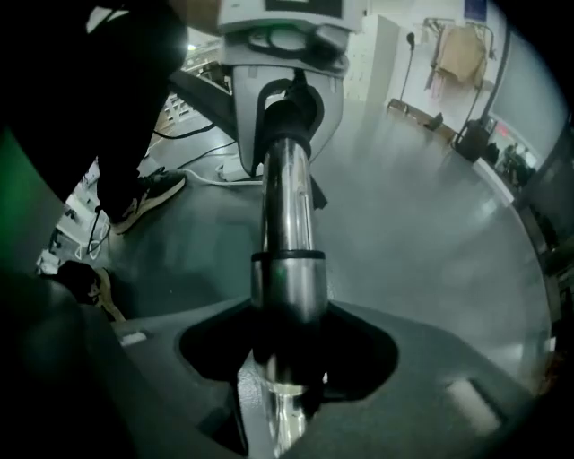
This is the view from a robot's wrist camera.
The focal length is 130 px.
Measured from the camera, the spot at pixel (358, 224) is 25.7cm away.
The depth of the spot at pixel (210, 261) is 22.5cm.
Of the two, the spot at pixel (335, 199) and the spot at pixel (181, 264), the farther is the spot at pixel (335, 199).
